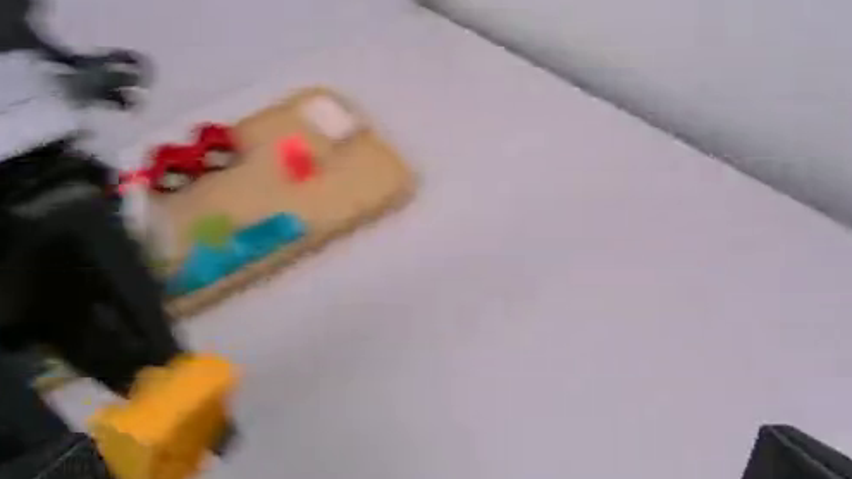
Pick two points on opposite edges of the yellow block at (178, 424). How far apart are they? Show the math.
Actual size: about 2.9 cm
Edges: (136, 377), (206, 456)
Size in pixels = sqrt((206 - 136)^2 + (456 - 377)^2) = 106 px
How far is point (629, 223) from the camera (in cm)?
45.9
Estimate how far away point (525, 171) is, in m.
0.539
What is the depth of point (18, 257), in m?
0.193
